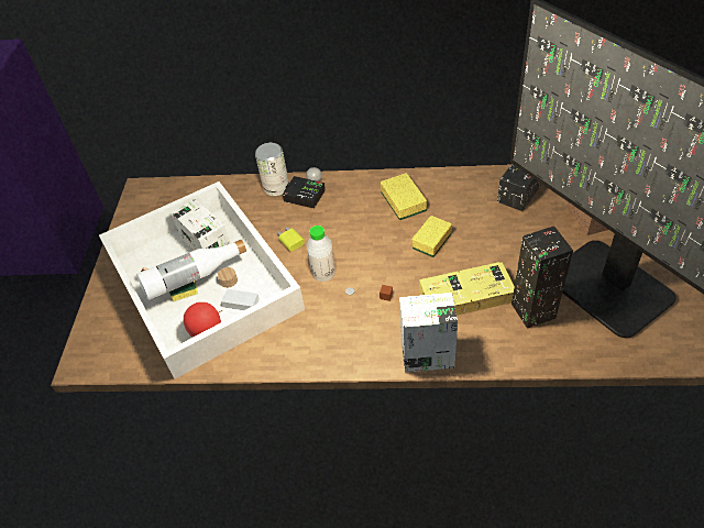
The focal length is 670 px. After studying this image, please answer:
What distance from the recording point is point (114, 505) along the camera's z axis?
7.037 feet

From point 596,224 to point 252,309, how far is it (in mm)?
775

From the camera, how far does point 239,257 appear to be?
5.061 ft

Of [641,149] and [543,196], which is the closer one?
[641,149]

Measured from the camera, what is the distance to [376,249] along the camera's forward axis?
1532mm

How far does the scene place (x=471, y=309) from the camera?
139.1cm

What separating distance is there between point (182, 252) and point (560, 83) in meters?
0.898

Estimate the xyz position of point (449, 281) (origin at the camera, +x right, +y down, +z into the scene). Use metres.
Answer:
(0.203, 0.036, 1.409)

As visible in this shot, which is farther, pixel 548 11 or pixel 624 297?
pixel 624 297

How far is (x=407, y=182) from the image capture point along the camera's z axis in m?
1.618

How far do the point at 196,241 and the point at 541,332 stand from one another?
76.2 cm

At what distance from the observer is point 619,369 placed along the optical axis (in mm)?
1284

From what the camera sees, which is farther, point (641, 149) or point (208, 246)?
point (208, 246)

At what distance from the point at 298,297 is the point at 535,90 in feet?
2.036

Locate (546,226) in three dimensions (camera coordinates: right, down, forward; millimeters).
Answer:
(443, -87, 1540)

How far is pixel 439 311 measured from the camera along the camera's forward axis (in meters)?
1.216

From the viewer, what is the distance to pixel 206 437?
7.472 feet
